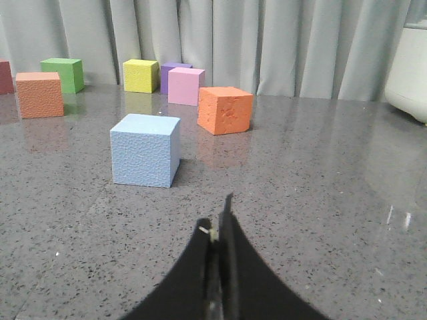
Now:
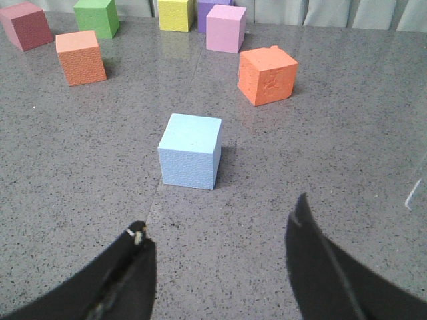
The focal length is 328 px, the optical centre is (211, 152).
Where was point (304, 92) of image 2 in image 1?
[261, 128]
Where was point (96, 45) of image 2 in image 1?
[57, 78]
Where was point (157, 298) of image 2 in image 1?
[91, 277]
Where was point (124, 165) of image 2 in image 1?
[70, 170]
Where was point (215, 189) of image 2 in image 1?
[171, 187]
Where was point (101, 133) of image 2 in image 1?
[49, 148]
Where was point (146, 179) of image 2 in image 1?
[93, 179]
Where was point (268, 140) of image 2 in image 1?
[228, 155]
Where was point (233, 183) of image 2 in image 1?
[192, 183]
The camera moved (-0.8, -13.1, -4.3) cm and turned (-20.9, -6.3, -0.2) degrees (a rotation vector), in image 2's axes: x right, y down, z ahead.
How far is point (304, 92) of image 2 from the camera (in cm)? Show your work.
In image 1: (261, 128)
Lens distortion: small
With the camera's turn undone = (261, 128) rotated by (20.9, 6.3, 0.2) degrees = (307, -4)
Parallax in y = -4 - 92 = -96 px
Pixels from centre = -4 - 152 = -156 px
Depth = (focal length * move down - pixels from centre * move ahead) / parallax = (328 * (-13.1) - (-156) * (-4.3)) / (-96) = (-4296.8 - 670.8) / (-96) = -4967.6 / (-96) = 51.7 cm
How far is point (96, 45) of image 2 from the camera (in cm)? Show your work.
In image 1: (57, 78)
Lens distortion: small
With the camera's turn undone = (57, 78) rotated by (20.9, 6.3, 0.2) degrees = (79, -59)
Parallax in y = -59 - 45 = -104 px
Pixels from centre = -59 - 152 = -211 px
Depth = (focal length * move down - pixels from centre * move ahead) / parallax = (328 * (-13.1) - (-211) * (-4.3)) / (-104) = (-4296.8 - 907.3) / (-104) = -5204.1 / (-104) = 50.0 cm
